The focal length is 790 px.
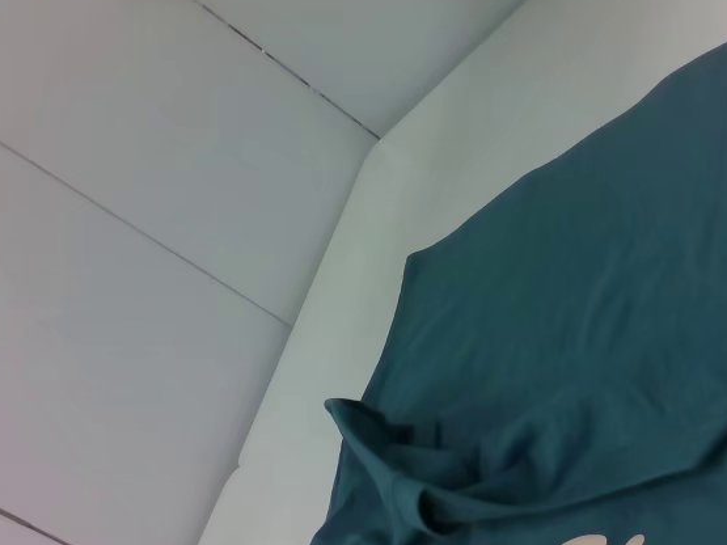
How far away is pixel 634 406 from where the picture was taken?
1.387ft

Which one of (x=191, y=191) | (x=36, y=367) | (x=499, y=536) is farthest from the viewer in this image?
(x=191, y=191)

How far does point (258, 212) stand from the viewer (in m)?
1.137

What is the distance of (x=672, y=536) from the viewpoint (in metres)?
0.354

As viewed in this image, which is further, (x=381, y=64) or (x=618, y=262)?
(x=381, y=64)

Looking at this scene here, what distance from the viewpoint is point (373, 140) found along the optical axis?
1294mm

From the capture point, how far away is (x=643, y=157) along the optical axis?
0.558 metres

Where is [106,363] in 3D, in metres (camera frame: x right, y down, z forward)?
(-0.306, 0.108, 0.944)

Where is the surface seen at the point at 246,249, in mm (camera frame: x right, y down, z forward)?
(-163, -32, 1104)

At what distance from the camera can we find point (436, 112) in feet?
3.579

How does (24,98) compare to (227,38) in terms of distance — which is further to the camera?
(227,38)

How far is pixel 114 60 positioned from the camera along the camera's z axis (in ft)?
3.599

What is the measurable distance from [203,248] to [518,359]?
0.622 meters

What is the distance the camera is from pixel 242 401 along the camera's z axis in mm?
1016

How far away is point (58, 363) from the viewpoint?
0.914 meters

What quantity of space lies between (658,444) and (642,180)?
0.215 meters

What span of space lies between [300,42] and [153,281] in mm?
428

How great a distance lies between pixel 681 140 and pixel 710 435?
9.22 inches

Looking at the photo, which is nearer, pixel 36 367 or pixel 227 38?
pixel 36 367

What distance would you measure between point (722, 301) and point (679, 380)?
1.85 inches

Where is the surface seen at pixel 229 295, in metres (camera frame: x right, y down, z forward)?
(-0.180, 0.031, 1.065)

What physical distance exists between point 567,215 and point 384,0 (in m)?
0.595

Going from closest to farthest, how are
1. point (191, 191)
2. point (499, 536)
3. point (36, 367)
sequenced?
point (499, 536)
point (36, 367)
point (191, 191)
